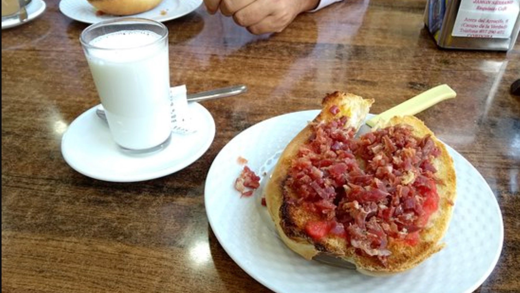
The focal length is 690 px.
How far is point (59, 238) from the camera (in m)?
0.49
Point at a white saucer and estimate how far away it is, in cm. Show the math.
Pixel: (127, 167)
Opposite edges: (61, 153), (209, 145)
Size in the image = sqrt((209 - 61)^2 + (153 - 145)^2) = 148 px
Physical size: about 11.8 cm
Distance = focal length * physical size / size in the image = 690 * 11.8 / 148 = 55.0 cm
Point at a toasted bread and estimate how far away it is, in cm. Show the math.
Pixel: (340, 243)
Opposite edges: (272, 173), (448, 223)
Size in the image = sqrt((448 - 272)^2 + (223 - 173)^2) = 183 px
Physical size: about 12.4 cm
Distance = focal length * physical size / size in the image = 690 * 12.4 / 183 = 46.8 cm
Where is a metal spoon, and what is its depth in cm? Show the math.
Pixel: (197, 97)
Opposite edges: (96, 113), (246, 88)
Size in the image = sqrt((246 - 96)^2 + (113 - 88)^2) = 152 px
Physical size: about 13.5 cm
Distance = focal length * physical size / size in the image = 690 * 13.5 / 152 = 61.3 cm
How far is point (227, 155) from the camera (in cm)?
53.3
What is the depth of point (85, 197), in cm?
52.1
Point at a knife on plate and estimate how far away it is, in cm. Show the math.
Pixel: (415, 104)
Opposite edges: (365, 123), (452, 89)
Size in the image = sqrt((452 - 365)^2 + (123 - 89)^2) = 93 px
Physical size: about 8.1 cm
Distance = focal length * physical size / size in the image = 690 * 8.1 / 93 = 60.1 cm
